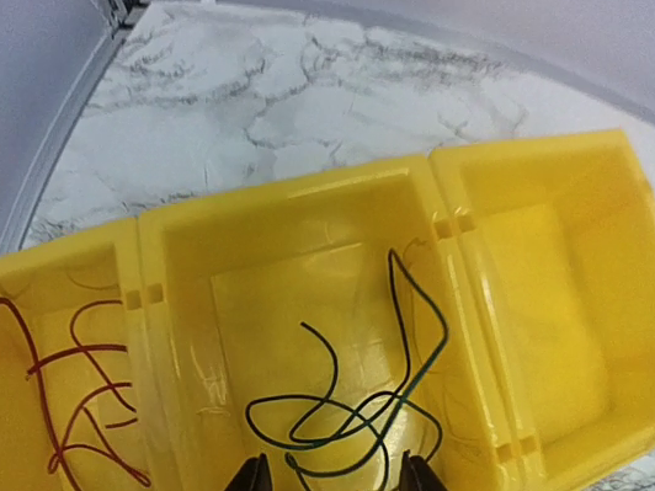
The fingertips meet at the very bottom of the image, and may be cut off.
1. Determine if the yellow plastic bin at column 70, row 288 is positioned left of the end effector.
yep
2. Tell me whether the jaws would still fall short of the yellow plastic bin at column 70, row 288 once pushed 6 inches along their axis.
nope
